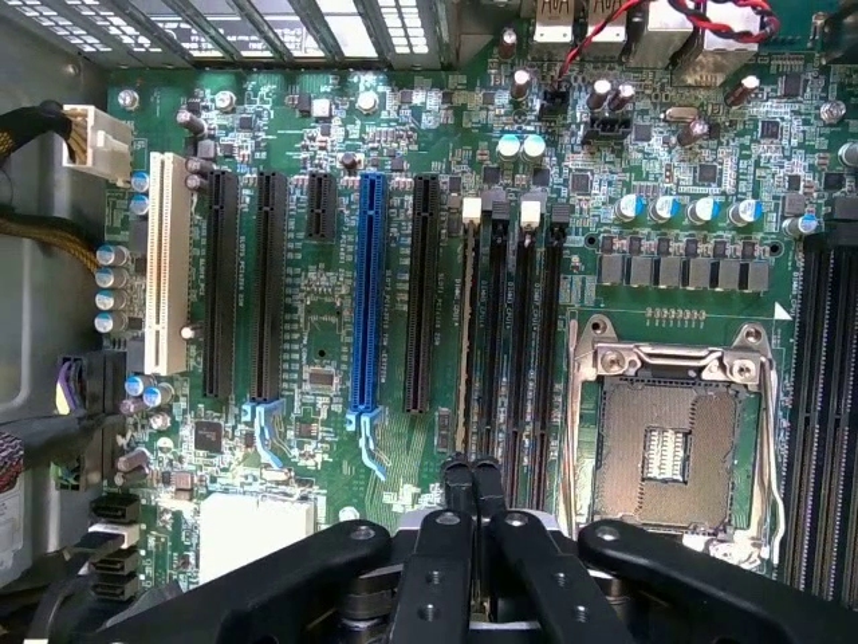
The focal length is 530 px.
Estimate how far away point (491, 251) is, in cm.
19.8
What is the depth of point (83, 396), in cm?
19.6
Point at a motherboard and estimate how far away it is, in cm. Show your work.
Position in the image: (382, 274)
Endpoints: (99, 319), (800, 304)
Size in the image = √((800 - 99)² + (319 - 304)²) = 701 px
Real size ≈ 27.0 cm
Depth = focal length × real size / size in the image = 530 × 27.0 / 701 = 20.4 cm
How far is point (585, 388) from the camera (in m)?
0.200
